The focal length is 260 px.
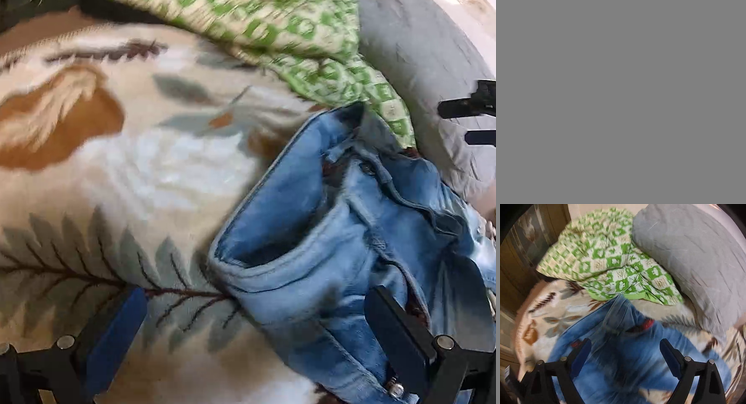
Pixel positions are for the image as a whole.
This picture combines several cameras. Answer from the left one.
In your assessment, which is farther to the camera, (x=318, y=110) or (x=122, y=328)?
(x=318, y=110)

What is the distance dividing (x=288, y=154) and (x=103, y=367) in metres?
0.15

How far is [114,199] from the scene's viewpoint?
12.5 cm

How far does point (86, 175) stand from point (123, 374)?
0.336ft

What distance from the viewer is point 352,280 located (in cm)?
12.6

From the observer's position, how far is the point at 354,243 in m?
0.14

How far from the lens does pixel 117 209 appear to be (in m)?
0.12

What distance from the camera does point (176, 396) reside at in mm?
85

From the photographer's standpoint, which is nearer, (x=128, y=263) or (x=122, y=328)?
(x=122, y=328)

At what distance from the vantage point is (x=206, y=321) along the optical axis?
111 mm

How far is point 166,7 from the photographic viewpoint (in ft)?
0.92

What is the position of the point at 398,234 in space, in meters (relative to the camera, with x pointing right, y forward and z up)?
(0.121, 0.182, -0.025)

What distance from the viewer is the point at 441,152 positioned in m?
0.41

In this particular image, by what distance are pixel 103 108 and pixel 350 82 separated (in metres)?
0.37

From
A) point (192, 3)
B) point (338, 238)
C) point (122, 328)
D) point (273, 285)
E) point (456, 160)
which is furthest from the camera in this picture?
point (456, 160)

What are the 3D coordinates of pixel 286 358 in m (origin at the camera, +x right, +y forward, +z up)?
(0.019, 0.110, -0.076)

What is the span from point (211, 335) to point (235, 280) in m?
0.03

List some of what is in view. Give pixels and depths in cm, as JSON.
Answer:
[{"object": "leaf-patterned blanket", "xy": [86, 185], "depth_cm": 12.1}]
